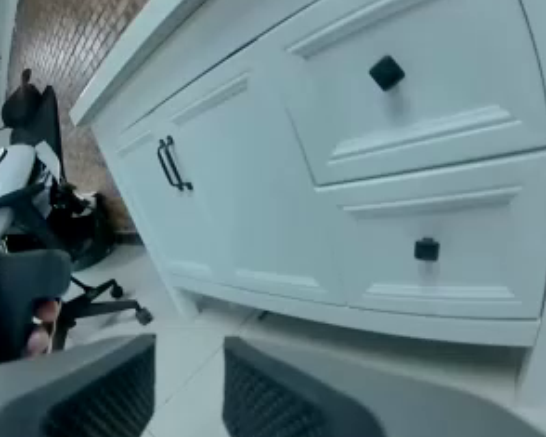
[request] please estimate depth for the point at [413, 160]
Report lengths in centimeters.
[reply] The range from the camera to the point at [413, 160] is 32.1 centimeters.
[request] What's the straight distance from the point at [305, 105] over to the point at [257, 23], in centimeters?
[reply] From the point at [305, 105] to the point at [257, 23] it is 12.5 centimeters.
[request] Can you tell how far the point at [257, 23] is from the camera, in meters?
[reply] The point at [257, 23] sits 0.319 meters from the camera.
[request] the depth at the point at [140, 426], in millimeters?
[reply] The depth of the point at [140, 426] is 88 millimeters.
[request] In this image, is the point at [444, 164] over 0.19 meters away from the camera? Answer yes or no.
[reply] yes
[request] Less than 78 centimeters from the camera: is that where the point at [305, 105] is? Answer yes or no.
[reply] yes
